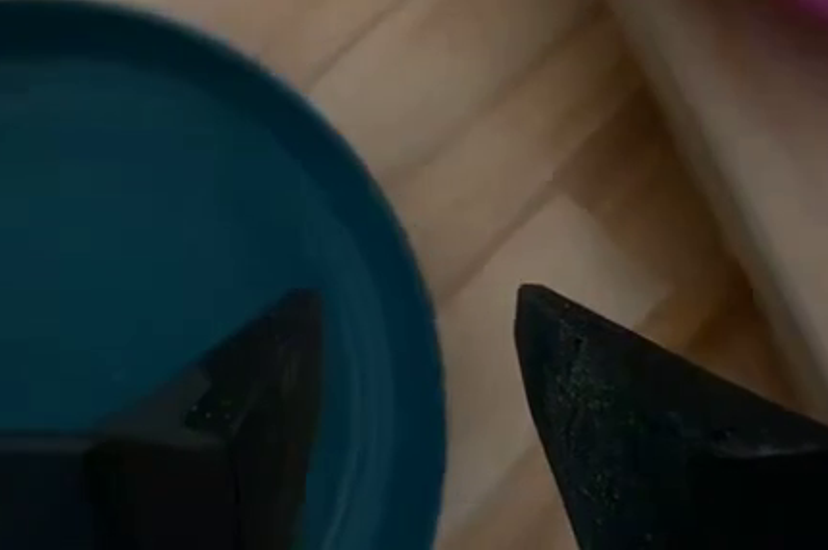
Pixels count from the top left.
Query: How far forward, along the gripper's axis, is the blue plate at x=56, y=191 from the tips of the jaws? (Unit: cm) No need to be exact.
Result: 5 centimetres or so.
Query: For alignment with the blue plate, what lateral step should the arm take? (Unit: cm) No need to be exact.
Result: That's 9 centimetres to the left.
